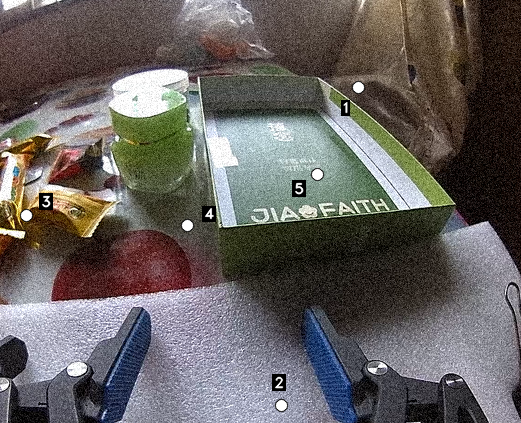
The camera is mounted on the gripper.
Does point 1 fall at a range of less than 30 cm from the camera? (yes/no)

no

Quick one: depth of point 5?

21.7 cm

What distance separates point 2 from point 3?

19.5 cm

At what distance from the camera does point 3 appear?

14.8 cm

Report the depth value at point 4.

17.1 cm

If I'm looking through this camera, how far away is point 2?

9.2 cm

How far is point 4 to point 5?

10.7 cm

